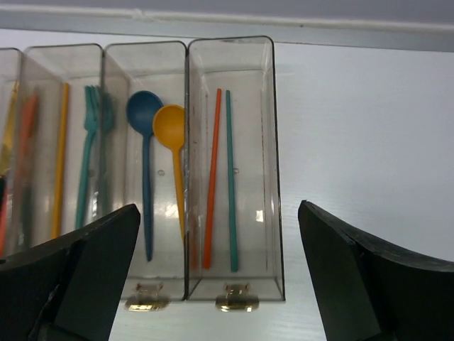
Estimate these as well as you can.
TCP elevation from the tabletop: 0.15 meters
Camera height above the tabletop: 0.30 meters
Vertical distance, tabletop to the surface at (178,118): 0.02 meters
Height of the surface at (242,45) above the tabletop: 0.05 meters
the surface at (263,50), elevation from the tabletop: 0.04 meters
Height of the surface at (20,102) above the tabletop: 0.06 meters
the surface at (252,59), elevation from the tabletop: 0.03 meters
